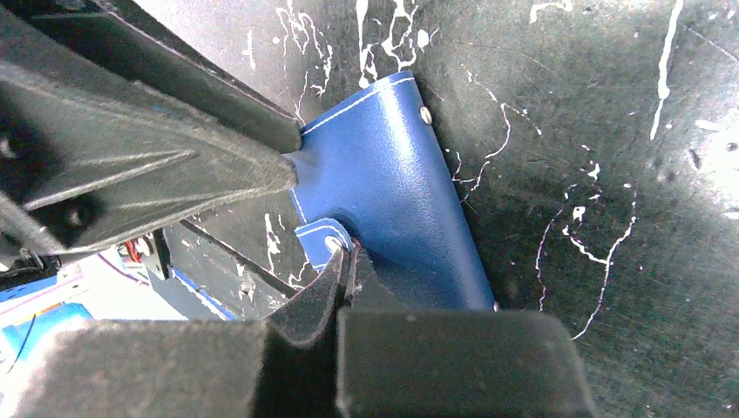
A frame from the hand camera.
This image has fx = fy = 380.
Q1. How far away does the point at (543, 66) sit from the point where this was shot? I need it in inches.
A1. 4.1 inches

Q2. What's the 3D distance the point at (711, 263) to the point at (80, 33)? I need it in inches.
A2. 7.5 inches

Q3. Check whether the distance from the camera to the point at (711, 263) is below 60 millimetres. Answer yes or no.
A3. no

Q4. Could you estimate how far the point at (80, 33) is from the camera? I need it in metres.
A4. 0.113 metres

